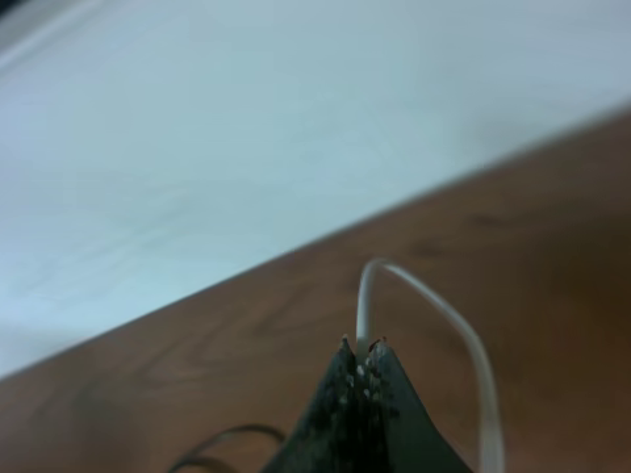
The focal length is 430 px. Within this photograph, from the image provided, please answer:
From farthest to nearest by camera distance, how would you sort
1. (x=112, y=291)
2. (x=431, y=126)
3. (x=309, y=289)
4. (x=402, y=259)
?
(x=112, y=291) → (x=309, y=289) → (x=402, y=259) → (x=431, y=126)

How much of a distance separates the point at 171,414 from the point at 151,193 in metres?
0.275

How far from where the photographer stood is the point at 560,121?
1.545ft

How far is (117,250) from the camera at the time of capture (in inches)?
22.98

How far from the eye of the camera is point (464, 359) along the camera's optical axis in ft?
1.328

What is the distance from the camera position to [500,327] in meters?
0.404

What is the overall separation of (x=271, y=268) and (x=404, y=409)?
54.8 centimetres

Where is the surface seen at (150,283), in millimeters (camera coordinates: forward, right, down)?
(639, -236, 67)

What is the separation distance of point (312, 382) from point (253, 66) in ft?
1.100

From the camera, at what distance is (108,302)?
2.190 feet

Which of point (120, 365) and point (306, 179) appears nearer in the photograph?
point (306, 179)

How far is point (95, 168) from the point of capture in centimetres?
48.7

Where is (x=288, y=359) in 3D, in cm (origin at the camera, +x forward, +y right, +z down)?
(50.8, -3.0, 14.5)

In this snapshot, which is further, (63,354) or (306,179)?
(63,354)

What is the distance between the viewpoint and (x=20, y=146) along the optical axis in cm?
46.2

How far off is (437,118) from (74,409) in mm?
639

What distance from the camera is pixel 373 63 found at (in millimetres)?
412

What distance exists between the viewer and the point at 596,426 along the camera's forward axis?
32.1 cm

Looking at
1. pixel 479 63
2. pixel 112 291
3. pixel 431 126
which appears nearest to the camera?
pixel 479 63

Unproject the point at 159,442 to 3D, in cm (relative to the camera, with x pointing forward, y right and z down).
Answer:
(53.3, -18.7, 24.9)

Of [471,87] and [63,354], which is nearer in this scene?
[471,87]

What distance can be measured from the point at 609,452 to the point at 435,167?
0.333 meters

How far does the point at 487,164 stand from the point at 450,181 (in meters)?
0.049
